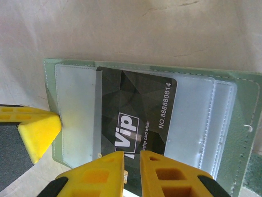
the dark credit card at (135, 102) horizontal offset from tool tip (cm; positive means right): 0.2
vertical error from the gripper's centerline to the dark credit card at (135, 102), wrist view (cm; use signs: + is up): 2.6
TCP to the dark credit card at (135, 102) along tool axis (cm): 2.1
